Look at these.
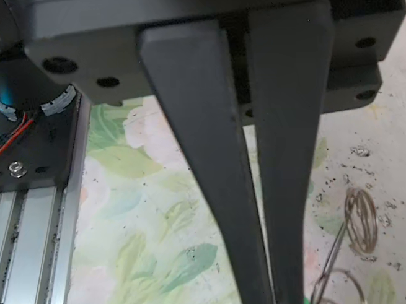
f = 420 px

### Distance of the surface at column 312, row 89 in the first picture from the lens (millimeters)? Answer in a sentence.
The z-distance from the camera to the surface at column 312, row 89 in the first picture is 95 millimeters.

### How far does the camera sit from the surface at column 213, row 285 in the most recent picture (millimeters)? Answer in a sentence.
The surface at column 213, row 285 in the most recent picture appears at a camera distance of 304 millimeters.

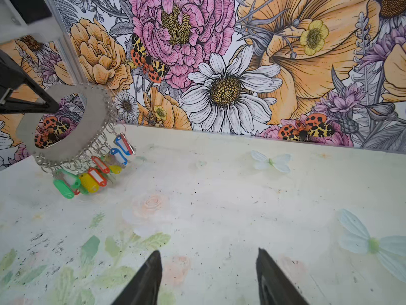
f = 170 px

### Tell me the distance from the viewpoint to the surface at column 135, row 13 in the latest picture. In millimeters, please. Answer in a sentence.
The estimated depth of the surface at column 135, row 13 in the latest picture from the camera is 563 millimeters.

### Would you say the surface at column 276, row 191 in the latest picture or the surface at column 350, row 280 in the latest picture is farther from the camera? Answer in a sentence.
Between the surface at column 276, row 191 in the latest picture and the surface at column 350, row 280 in the latest picture, the one lying at greater depth is the surface at column 276, row 191 in the latest picture.

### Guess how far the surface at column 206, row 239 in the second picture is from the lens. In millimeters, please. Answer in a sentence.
From the lens, the surface at column 206, row 239 in the second picture is about 291 millimeters away.

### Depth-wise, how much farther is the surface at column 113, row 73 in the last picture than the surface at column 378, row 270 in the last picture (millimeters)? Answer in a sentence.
From the camera, the surface at column 113, row 73 in the last picture is more distant than the surface at column 378, row 270 in the last picture by 479 millimeters.

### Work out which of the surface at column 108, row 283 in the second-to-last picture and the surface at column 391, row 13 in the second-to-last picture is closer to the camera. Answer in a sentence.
Between the surface at column 108, row 283 in the second-to-last picture and the surface at column 391, row 13 in the second-to-last picture, the lens is nearest to the surface at column 391, row 13 in the second-to-last picture.

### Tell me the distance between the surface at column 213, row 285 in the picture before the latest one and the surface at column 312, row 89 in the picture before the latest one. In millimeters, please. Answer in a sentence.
Between the surface at column 213, row 285 in the picture before the latest one and the surface at column 312, row 89 in the picture before the latest one, the distance is 234 millimeters.

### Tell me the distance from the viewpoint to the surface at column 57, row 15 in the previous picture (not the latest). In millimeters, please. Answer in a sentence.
The depth of the surface at column 57, row 15 in the previous picture (not the latest) is 104 millimeters.

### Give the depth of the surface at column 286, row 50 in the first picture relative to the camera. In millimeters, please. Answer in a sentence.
The range from the camera to the surface at column 286, row 50 in the first picture is 96 millimeters.

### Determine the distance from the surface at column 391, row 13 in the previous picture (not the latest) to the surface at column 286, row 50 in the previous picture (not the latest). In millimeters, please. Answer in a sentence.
The 3D distance between the surface at column 391, row 13 in the previous picture (not the latest) and the surface at column 286, row 50 in the previous picture (not the latest) comes to 42 millimeters.

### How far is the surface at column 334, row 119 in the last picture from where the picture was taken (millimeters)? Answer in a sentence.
Measured from the camera, the surface at column 334, row 119 in the last picture is 484 millimeters away.

